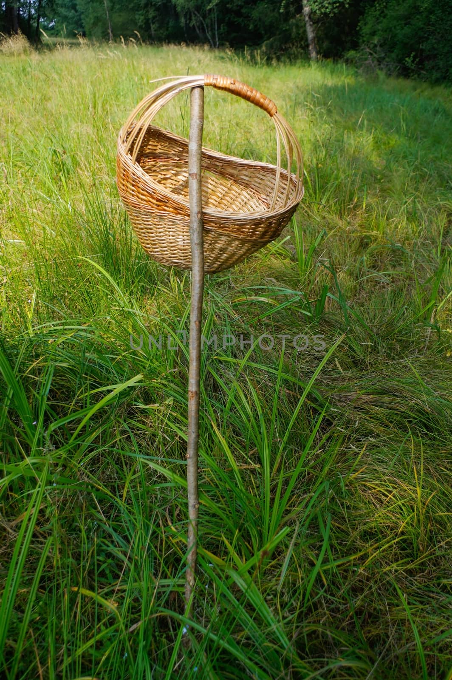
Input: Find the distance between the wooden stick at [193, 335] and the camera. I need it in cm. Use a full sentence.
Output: From the viewpoint of this photo, the wooden stick at [193, 335] is 121.5 cm away.
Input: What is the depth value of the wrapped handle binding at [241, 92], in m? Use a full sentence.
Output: The wrapped handle binding at [241, 92] appears at a camera distance of 1.159 m.
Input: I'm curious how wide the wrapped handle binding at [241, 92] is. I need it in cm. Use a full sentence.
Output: The width across the wrapped handle binding at [241, 92] works out to 2.5 cm.
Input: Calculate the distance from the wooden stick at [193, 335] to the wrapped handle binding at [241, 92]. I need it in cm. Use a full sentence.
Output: The distance separating the wooden stick at [193, 335] and the wrapped handle binding at [241, 92] is roughly 48.5 cm.
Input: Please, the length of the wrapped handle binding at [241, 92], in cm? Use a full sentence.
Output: The overall length of the wrapped handle binding at [241, 92] works out to 15.5 cm.
